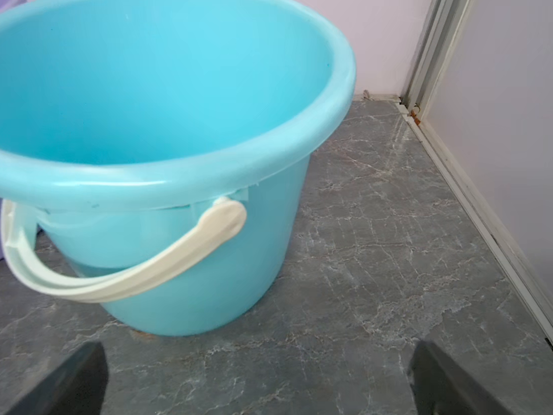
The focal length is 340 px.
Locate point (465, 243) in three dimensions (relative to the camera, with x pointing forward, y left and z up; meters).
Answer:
(0.345, -0.181, -0.030)

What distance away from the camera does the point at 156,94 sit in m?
0.268

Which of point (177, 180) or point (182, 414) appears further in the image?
point (182, 414)

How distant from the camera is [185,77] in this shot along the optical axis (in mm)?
267

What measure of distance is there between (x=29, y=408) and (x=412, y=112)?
0.538 meters

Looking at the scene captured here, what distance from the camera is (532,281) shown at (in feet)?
1.074

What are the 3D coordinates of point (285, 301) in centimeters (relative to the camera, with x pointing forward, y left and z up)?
(28.8, -0.7, -7.0)

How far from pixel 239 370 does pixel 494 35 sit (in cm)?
41.7

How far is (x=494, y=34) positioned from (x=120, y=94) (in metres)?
0.401

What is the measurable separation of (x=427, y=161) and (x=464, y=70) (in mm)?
119

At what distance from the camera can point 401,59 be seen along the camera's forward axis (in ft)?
1.662

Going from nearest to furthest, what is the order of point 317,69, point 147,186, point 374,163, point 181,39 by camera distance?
point 147,186, point 317,69, point 181,39, point 374,163

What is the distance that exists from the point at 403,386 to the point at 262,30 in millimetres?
255

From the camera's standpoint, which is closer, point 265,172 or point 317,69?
point 265,172

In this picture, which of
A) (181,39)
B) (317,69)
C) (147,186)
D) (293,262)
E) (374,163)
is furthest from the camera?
(374,163)

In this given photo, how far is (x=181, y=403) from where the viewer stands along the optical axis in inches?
9.29

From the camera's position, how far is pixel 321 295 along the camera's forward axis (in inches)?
11.60

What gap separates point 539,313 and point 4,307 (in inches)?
17.05

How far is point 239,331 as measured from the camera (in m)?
0.269

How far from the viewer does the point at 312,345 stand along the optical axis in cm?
26.8

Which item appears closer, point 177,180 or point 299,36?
point 177,180

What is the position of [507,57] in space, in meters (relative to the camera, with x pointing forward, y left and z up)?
(0.372, -0.250, 0.153)

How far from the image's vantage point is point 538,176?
1.135ft
